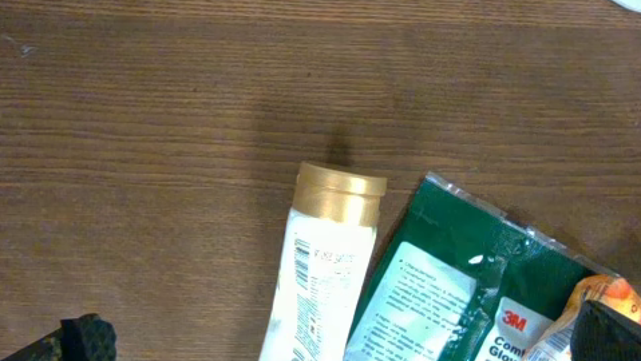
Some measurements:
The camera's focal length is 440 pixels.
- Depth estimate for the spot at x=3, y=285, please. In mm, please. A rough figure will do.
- 270 millimeters.
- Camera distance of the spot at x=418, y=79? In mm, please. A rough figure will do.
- 267 millimeters.
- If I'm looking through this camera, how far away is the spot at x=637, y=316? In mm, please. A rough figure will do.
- 235 millimeters.
